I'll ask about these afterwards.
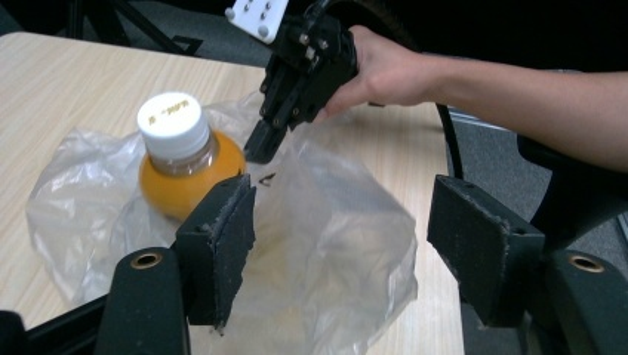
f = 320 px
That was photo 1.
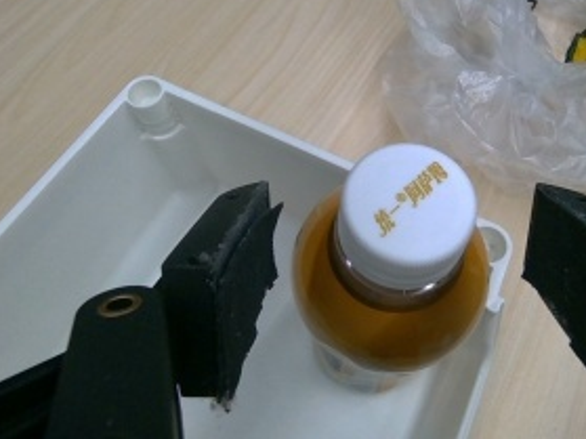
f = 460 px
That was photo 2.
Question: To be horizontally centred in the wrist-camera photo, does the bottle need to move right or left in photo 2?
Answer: Left

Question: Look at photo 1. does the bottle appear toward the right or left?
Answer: Left

